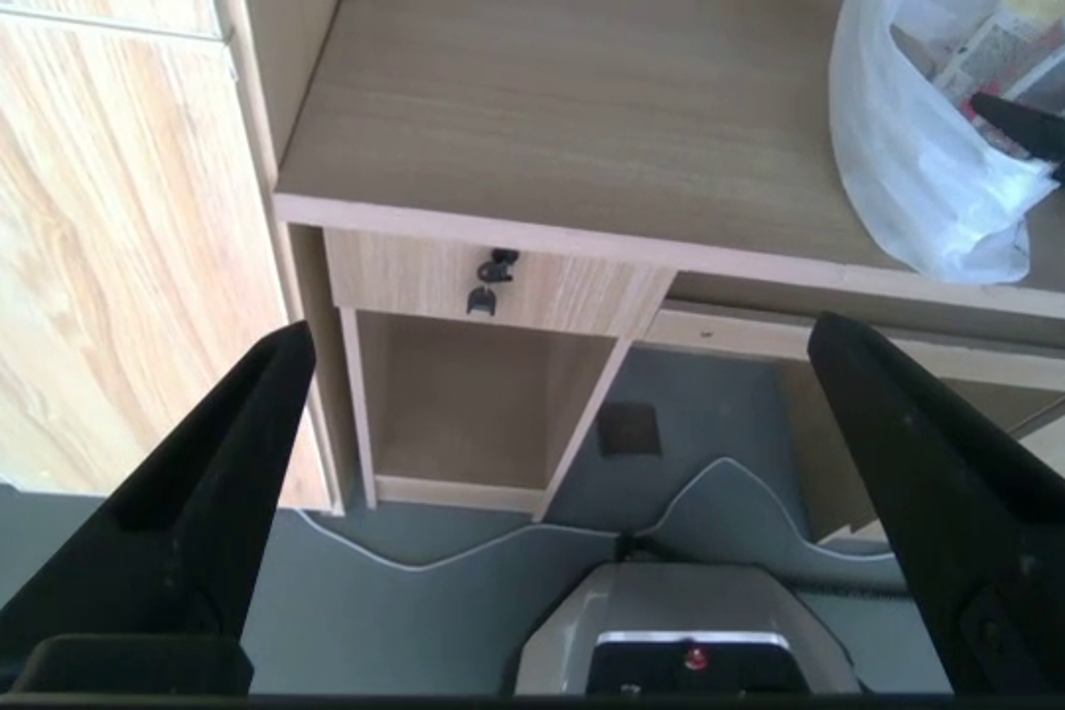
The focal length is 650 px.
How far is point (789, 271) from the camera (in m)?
0.512
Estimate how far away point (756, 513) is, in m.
1.160
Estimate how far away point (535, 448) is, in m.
1.069
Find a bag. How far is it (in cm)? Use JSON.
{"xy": [943, 194], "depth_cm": 46.8}
